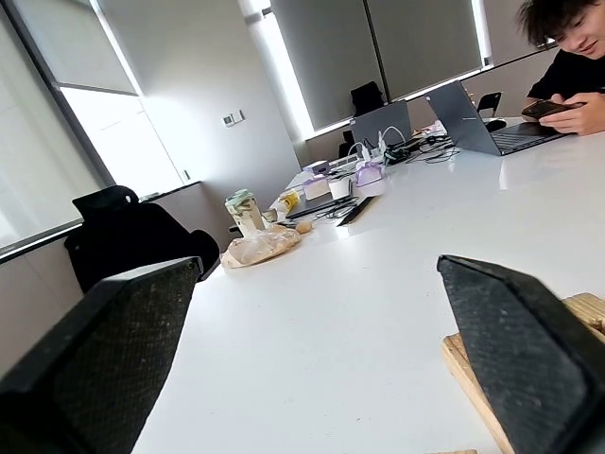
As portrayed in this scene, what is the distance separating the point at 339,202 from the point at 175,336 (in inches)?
34.48

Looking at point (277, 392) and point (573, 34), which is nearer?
point (277, 392)

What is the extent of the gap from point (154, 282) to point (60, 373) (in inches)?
1.13

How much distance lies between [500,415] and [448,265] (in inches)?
1.64

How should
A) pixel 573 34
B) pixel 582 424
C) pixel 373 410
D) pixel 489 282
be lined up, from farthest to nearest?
pixel 573 34 > pixel 373 410 > pixel 489 282 > pixel 582 424

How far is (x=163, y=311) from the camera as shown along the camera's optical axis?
76 millimetres

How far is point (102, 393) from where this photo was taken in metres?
0.056

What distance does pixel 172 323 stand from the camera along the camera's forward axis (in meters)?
0.081

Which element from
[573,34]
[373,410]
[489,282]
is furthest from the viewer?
[573,34]

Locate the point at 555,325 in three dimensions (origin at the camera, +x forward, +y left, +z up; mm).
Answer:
(54, -46, -15)

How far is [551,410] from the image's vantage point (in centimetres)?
5.2

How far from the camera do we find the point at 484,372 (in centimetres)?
7.4

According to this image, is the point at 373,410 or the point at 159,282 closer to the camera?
the point at 159,282

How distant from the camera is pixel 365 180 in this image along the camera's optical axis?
1042 millimetres

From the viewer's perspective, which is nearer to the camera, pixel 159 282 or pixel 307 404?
pixel 159 282

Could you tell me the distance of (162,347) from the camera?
0.076 meters

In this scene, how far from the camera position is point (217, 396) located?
1.067 ft

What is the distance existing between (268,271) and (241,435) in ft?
1.243

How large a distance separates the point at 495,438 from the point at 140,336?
23.3cm

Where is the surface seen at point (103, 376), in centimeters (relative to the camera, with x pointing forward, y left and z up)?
(5.6, 4.1, -2.6)

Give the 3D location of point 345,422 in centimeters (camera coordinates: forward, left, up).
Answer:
(24.6, -2.9, -15.2)

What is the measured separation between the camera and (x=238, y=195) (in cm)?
79.3

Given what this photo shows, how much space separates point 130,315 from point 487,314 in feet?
0.278
